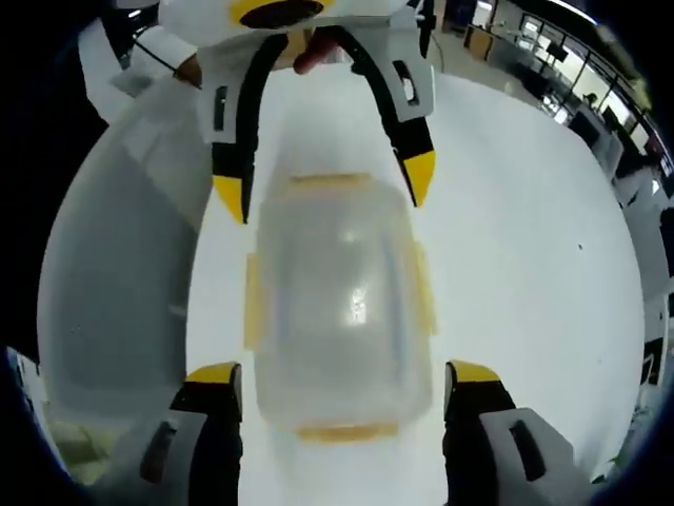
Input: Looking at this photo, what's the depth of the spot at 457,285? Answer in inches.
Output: About 8.1 inches.
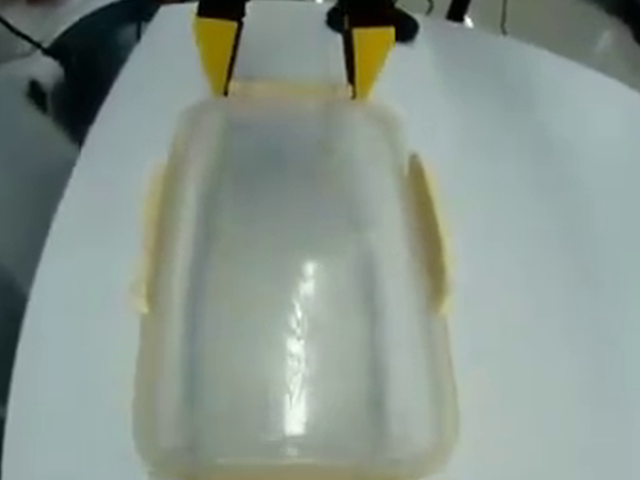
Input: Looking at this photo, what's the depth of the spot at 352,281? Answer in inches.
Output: About 7.4 inches.
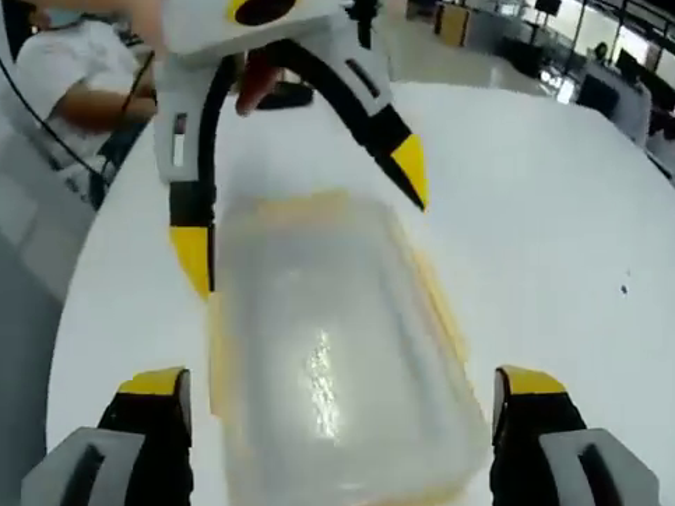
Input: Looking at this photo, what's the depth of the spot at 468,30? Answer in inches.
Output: About 131.7 inches.
